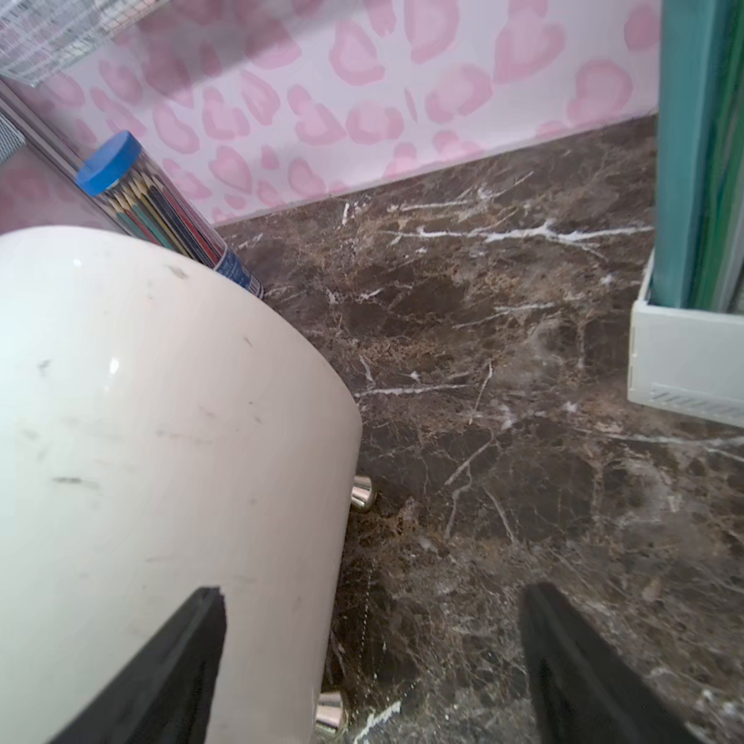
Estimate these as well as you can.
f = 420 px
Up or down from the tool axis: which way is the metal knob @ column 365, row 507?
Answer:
down
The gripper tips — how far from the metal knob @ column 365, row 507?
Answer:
22.4 cm
